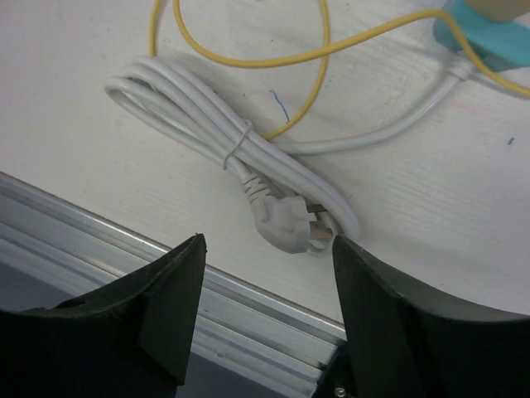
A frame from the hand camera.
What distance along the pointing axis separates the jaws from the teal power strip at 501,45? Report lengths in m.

0.068

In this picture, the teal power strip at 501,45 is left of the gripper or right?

right

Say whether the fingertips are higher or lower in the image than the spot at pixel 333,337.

higher

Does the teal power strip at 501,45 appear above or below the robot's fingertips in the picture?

above

